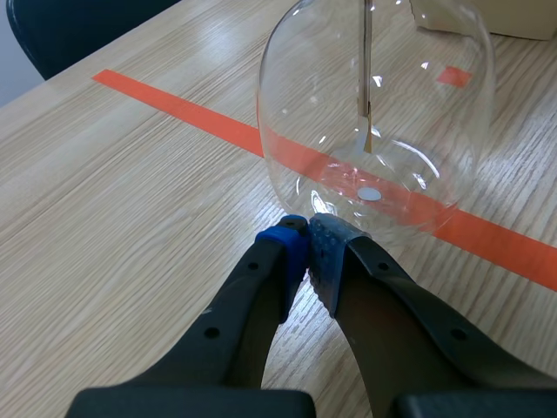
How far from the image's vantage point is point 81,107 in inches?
12.46

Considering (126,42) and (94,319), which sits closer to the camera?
(94,319)

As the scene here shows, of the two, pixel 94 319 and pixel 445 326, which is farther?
pixel 94 319

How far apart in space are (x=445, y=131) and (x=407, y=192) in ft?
0.173

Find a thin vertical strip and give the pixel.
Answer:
(366,78)

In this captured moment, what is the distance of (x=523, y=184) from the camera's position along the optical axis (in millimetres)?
165

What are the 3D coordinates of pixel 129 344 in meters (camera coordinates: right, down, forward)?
(-0.070, 0.059, 0.157)

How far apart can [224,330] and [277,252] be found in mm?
35

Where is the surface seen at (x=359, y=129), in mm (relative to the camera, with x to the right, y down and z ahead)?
(49, -55, 214)

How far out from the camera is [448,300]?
13.8 cm

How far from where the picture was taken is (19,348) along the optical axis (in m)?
0.168

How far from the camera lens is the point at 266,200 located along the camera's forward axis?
7.65 inches

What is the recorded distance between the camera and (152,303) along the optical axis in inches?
6.62

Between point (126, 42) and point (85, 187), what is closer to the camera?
point (85, 187)

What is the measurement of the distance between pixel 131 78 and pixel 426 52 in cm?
26.6

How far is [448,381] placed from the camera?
0.060 metres

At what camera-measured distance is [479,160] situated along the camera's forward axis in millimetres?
180

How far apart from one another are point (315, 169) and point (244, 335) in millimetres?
144
